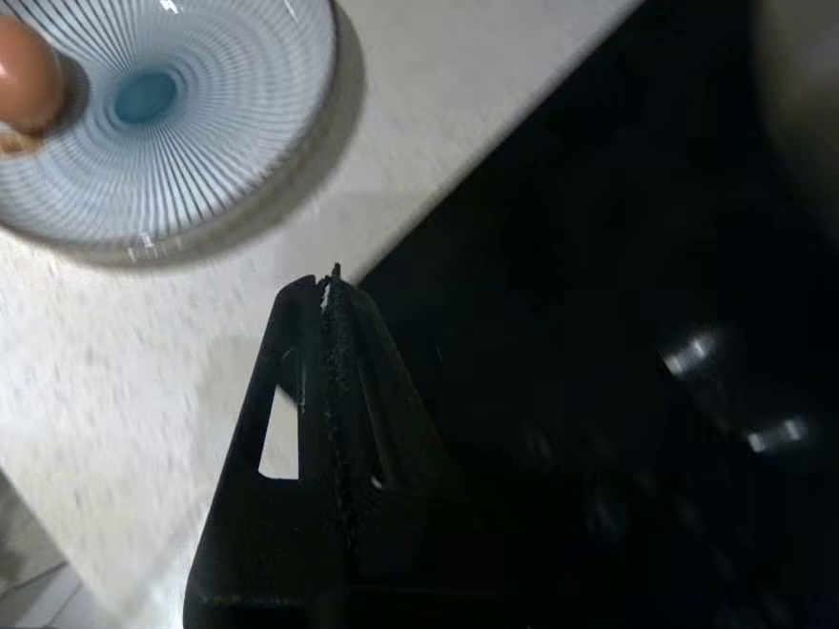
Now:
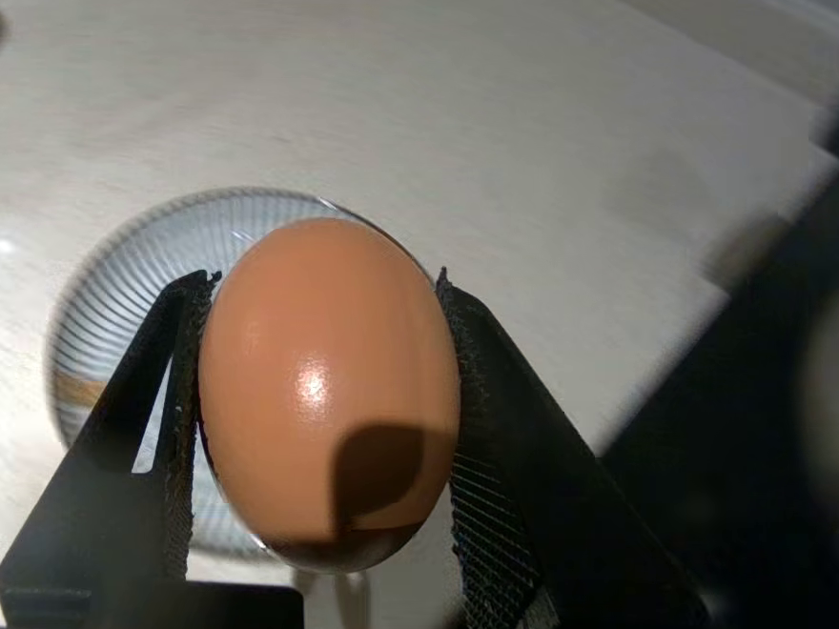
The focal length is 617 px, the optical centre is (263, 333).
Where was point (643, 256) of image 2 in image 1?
out of view
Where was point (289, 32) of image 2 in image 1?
out of view
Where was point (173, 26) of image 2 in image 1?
out of view
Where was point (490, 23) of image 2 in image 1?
out of view
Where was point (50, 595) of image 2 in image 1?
on the gripper
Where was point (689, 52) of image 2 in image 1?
out of view
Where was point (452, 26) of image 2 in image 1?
out of view
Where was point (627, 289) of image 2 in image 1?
out of view
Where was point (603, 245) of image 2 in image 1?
out of view
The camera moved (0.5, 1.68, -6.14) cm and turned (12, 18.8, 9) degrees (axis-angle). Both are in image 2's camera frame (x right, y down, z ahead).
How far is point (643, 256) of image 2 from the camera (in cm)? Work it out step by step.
In image 1: out of view, so can't triangulate
Depth by eye ~ 33.4 cm
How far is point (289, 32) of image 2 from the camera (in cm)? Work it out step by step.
In image 1: out of view, so can't triangulate
Depth by eye ~ 41.9 cm
